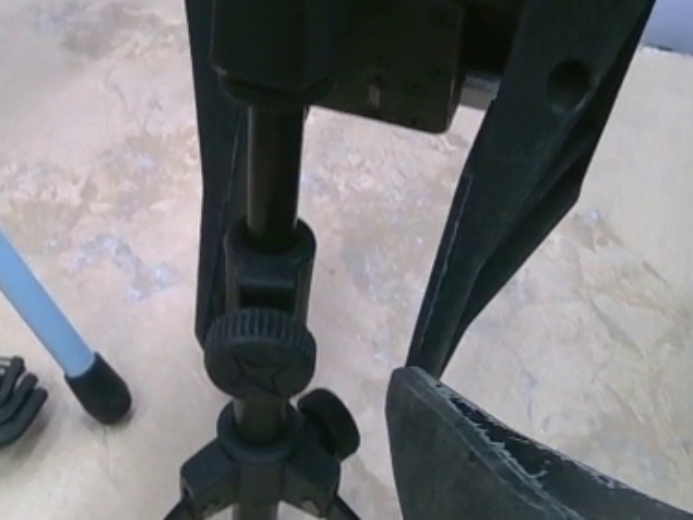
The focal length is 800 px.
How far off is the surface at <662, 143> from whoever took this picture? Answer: ~20 in.
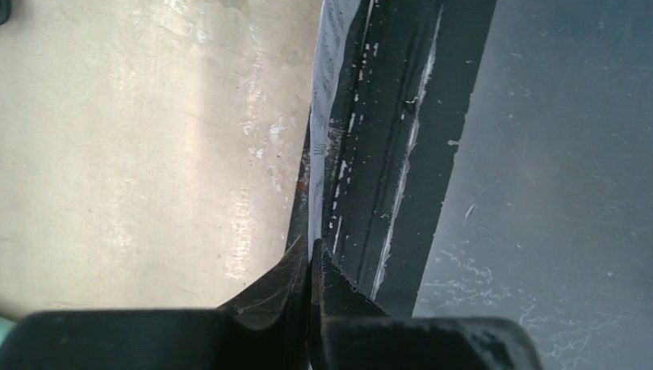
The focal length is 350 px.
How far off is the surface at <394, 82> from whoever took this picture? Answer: ~13 in.
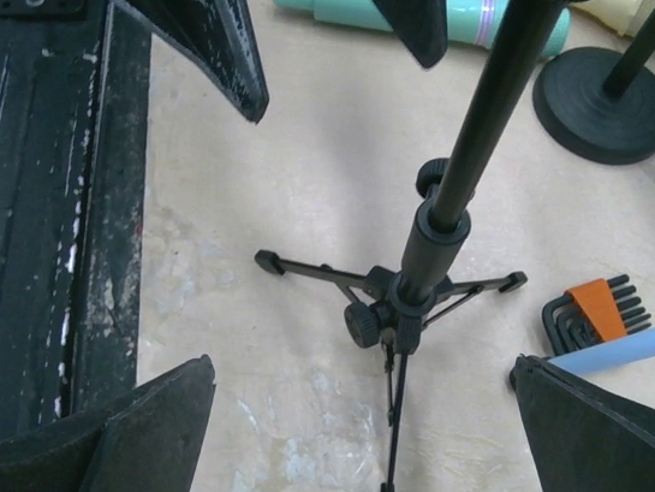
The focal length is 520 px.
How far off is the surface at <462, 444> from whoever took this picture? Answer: ~11 in.
